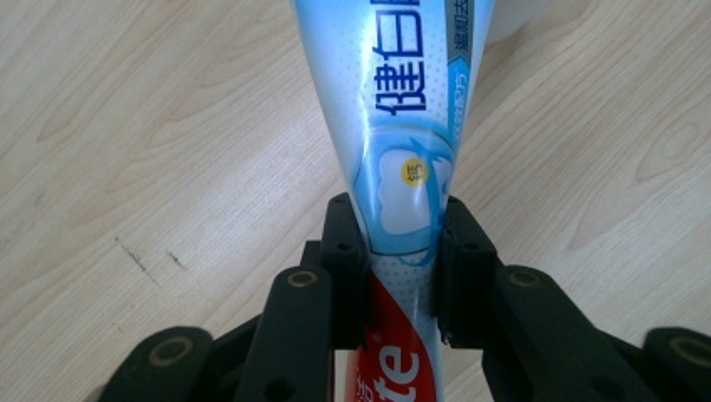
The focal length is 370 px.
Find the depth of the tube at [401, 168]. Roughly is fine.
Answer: 0.08 m.
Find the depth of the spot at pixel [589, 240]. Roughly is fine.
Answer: 0.22 m.
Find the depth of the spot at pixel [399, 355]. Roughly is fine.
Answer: 0.09 m.
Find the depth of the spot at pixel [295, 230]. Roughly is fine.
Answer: 0.23 m.
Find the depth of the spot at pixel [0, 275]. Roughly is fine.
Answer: 0.25 m.
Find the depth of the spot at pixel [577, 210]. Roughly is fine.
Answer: 0.22 m.
